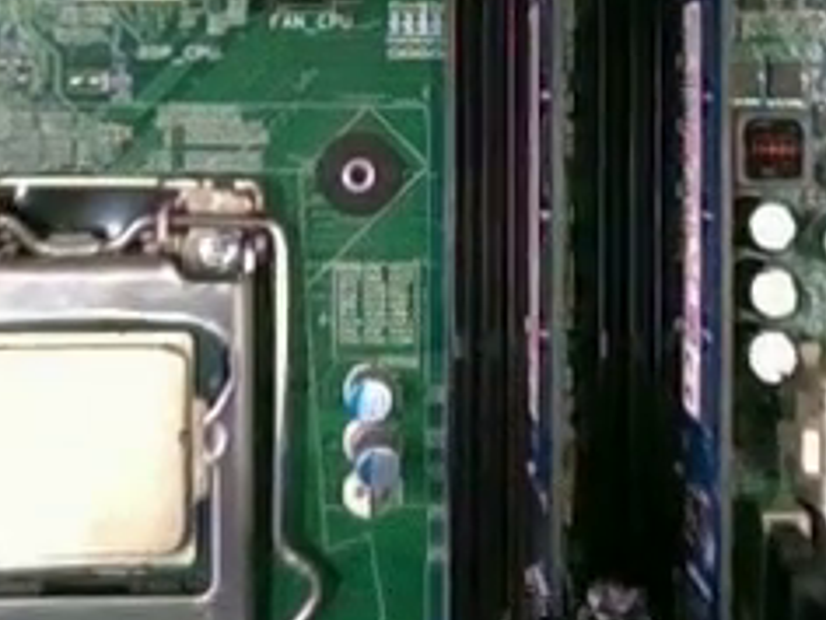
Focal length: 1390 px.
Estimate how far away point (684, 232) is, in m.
0.18
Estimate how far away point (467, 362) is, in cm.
19.7
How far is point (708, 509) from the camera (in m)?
0.17
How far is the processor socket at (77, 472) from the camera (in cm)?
19.3
